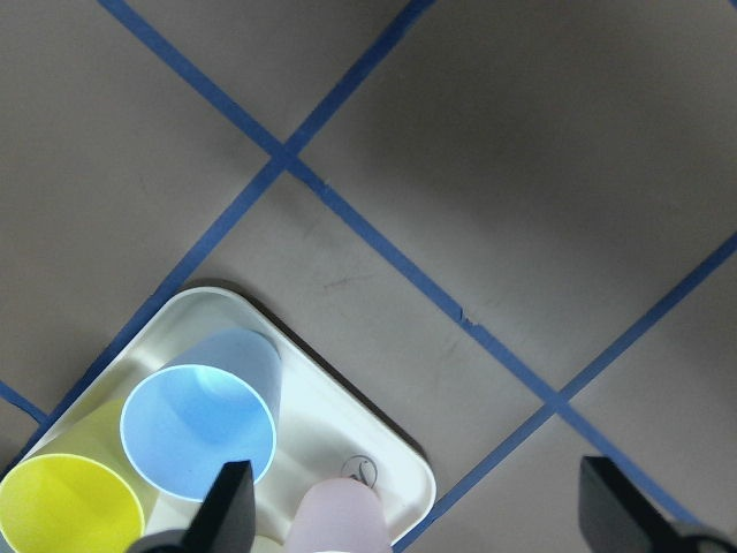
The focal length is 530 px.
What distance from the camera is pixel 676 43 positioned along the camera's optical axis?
0.980 feet

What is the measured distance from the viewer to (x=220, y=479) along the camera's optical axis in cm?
13.3

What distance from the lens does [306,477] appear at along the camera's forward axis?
35.4cm

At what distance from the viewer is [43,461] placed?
0.266 m

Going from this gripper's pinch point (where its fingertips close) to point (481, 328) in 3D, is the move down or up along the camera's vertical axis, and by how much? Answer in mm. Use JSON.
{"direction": "up", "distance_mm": 25}

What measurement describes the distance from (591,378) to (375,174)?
0.192 m

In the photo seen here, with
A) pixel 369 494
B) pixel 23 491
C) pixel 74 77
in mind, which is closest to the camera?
pixel 23 491

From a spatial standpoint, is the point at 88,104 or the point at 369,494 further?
the point at 369,494

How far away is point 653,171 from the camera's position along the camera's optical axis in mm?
315

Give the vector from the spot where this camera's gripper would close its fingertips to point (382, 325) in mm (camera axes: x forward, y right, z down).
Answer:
(175, -6, -27)

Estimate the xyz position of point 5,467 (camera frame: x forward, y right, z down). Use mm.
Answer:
(352, -245, 127)

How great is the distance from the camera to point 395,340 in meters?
0.338

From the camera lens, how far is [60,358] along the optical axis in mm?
335

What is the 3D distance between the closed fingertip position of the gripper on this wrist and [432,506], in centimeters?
22.9

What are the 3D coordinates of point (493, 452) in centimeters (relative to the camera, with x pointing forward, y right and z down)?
(35.9, 8.1, 11.9)

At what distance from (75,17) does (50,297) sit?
16.2 centimetres

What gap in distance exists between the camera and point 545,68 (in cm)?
30.0

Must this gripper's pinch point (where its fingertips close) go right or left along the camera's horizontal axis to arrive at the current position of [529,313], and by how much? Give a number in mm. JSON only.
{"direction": "right", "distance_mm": 86}

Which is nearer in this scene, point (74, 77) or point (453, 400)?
point (74, 77)

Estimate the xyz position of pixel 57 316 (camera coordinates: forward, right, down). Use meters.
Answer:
(0.328, -0.196, 0.025)

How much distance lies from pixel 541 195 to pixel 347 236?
0.390 feet

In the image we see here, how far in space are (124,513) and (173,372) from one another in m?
0.075

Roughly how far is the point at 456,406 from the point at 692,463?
169 millimetres

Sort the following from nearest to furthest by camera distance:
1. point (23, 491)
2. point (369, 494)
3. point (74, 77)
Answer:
point (23, 491)
point (74, 77)
point (369, 494)

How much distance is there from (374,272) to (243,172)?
9.8 cm

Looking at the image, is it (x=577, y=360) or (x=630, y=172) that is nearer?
(x=630, y=172)

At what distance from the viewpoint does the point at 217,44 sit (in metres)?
0.294
